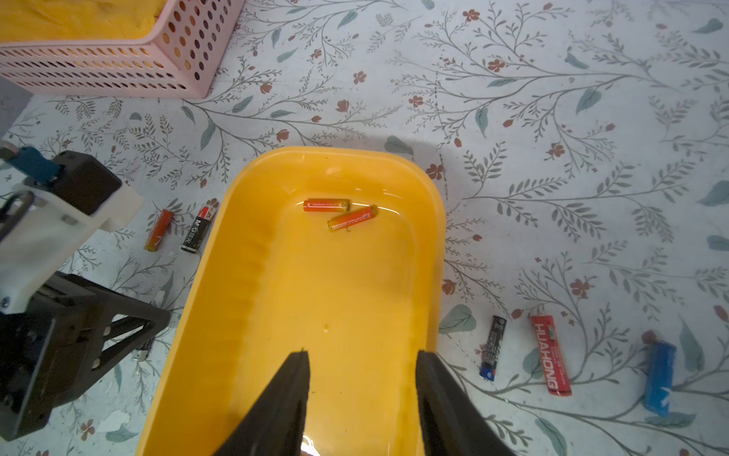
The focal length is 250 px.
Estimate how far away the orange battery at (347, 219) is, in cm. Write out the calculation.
Actual span ≈ 4.4 cm
Edge pixels: (328, 226), (374, 210)
Apparent span = √((374 − 328)² + (226 − 210)²) = 49 px
Depth = focal length × actual span ÷ apparent span = 250 × 4.4 ÷ 49 = 22.4 cm
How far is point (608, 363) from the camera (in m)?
0.179
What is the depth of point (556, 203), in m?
0.218
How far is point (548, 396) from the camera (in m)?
0.179
